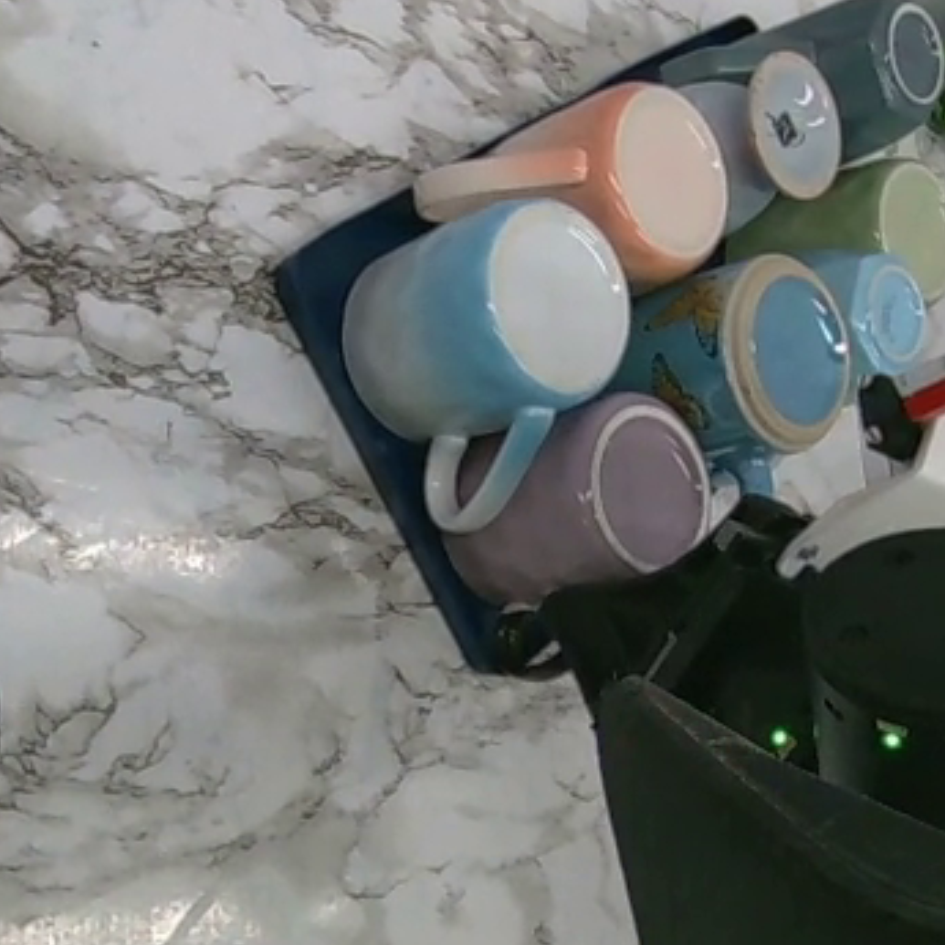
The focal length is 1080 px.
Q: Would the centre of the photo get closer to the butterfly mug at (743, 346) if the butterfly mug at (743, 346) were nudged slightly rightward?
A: No
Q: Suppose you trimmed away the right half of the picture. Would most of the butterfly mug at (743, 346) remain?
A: No
